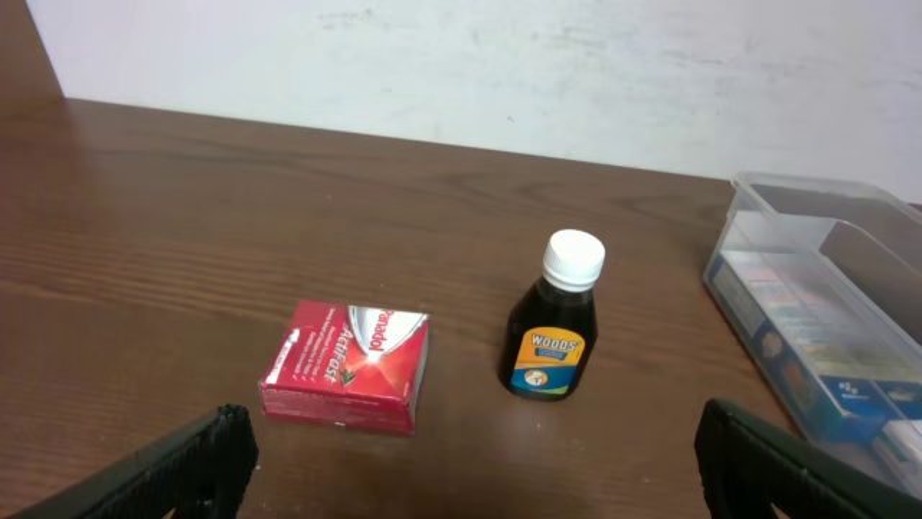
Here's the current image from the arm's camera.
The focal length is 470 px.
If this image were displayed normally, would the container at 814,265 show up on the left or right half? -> Right.
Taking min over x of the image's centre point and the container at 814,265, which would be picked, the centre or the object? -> The centre.
